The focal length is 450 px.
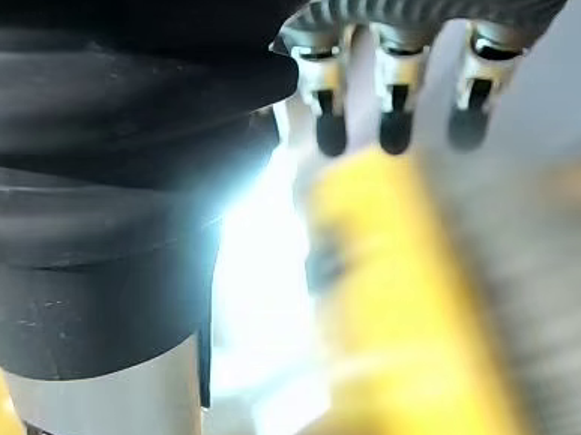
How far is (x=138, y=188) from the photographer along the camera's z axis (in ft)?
0.20

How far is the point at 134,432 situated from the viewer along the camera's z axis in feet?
0.25

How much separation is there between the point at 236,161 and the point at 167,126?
11 mm

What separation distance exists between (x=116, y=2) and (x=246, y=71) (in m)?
0.02

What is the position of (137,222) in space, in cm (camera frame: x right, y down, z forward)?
(-1.9, 0.1, 6.1)

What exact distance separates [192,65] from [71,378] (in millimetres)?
47

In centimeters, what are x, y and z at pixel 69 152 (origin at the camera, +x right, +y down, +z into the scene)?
(-2.5, -0.7, 5.4)

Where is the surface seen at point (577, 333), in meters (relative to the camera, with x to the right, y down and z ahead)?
(0.392, 0.160, 0.598)

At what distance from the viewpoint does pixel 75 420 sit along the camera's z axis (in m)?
0.07

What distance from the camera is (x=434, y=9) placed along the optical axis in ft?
0.26

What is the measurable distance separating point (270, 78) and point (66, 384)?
0.169ft

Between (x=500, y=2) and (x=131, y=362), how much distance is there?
0.09m

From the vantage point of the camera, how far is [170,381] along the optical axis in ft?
0.24

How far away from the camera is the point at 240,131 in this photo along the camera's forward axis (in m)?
0.07

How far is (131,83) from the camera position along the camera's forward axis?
53mm

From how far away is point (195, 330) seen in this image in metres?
0.07

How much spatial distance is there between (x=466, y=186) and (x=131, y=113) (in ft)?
2.64

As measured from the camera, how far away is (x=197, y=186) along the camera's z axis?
63mm
